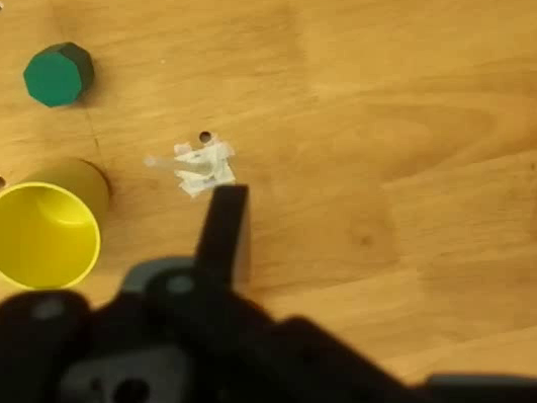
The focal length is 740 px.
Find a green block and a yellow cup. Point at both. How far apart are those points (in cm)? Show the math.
Green block: pixel (58, 73), depth ≈ 50.0 cm
Yellow cup: pixel (40, 232), depth ≈ 54.5 cm
Offset across the image ≈ 11.7 cm
Depth offset = 54.5 - 50.0 = 4.5 cm
Total distance = sqrt(offset across the image^2 + depth offset^2) = sqrt(11.7^2 + 4.5^2) = 12.5 cm
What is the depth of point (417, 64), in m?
0.55
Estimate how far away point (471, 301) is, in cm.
60.3
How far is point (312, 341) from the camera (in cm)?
9.4
